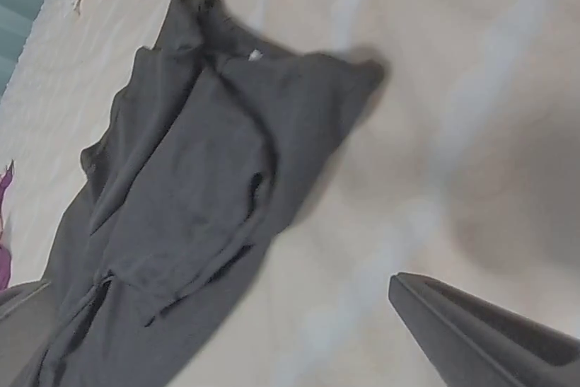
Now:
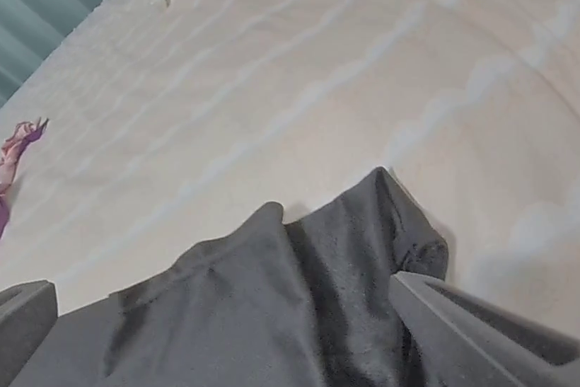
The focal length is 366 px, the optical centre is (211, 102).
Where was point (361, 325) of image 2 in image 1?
[275, 100]
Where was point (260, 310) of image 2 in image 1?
[210, 144]
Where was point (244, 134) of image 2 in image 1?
hidden
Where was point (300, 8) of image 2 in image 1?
out of view
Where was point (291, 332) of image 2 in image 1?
[234, 140]
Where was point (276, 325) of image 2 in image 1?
[224, 144]
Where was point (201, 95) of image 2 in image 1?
[126, 55]
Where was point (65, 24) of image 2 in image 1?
out of view
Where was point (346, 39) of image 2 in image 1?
out of view
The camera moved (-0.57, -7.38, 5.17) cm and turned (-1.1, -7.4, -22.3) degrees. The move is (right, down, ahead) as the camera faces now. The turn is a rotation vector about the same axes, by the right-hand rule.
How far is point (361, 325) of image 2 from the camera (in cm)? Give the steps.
In image 1: (275, 100)
Lens distortion: too large to triangulate
Depth by eye ≈ 12.2 cm
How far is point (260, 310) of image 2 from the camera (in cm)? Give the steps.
In image 1: (210, 144)
Lens distortion: too large to triangulate
Depth by eye ≈ 15.7 cm
